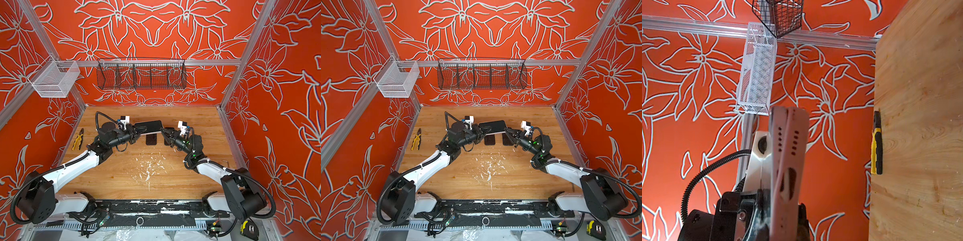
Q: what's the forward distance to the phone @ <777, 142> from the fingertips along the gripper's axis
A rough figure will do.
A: 15 mm
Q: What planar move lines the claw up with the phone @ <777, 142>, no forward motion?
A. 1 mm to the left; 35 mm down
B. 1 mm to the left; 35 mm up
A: B.
